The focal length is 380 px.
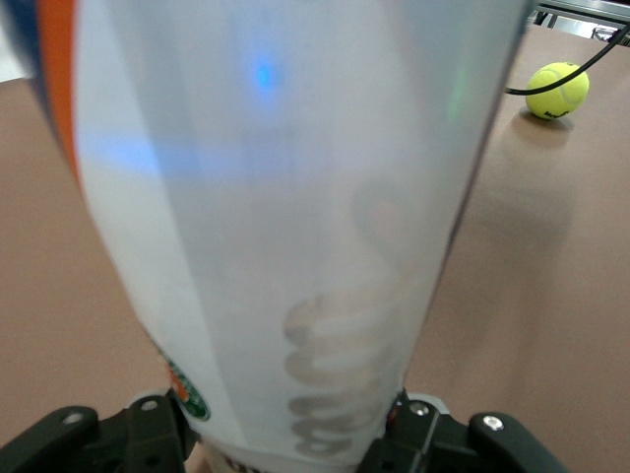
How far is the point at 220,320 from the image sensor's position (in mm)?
64

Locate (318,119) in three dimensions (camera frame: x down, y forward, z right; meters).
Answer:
(-0.015, 0.048, 0.000)

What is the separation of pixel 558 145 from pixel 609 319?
265mm

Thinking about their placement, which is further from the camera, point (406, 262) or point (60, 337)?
point (60, 337)

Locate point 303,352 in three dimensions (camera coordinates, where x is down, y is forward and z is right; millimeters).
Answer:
(19, 66, -3)

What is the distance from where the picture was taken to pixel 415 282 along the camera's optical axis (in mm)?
187

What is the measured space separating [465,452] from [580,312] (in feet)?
0.682

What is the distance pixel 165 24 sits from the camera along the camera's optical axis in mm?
41

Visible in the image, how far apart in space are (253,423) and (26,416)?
159mm

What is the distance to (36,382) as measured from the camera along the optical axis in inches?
7.42

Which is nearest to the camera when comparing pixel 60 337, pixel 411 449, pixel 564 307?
pixel 411 449

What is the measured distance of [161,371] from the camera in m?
0.199

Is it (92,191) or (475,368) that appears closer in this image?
(92,191)

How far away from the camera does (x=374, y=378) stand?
0.086 metres

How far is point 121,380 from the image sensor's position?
7.62 inches

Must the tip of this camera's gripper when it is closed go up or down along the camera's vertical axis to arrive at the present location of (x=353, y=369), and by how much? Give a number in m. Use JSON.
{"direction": "up", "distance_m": 0.037}

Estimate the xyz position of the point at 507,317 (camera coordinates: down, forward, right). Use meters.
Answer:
(0.050, 0.248, 0.124)

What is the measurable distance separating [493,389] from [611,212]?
25.1cm

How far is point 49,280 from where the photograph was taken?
9.23 inches

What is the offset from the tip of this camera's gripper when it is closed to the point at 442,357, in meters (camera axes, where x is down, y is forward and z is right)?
(0.006, 0.058, 0.083)

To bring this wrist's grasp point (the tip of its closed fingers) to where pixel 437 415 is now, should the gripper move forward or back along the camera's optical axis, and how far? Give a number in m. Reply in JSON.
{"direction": "back", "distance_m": 0.053}

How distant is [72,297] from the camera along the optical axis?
227mm

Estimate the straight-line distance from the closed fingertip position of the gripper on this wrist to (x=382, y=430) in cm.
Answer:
5.9

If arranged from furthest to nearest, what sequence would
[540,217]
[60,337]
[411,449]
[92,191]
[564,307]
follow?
[540,217]
[564,307]
[60,337]
[411,449]
[92,191]

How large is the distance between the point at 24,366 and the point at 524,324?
11.38 inches

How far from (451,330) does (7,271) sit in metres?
0.279
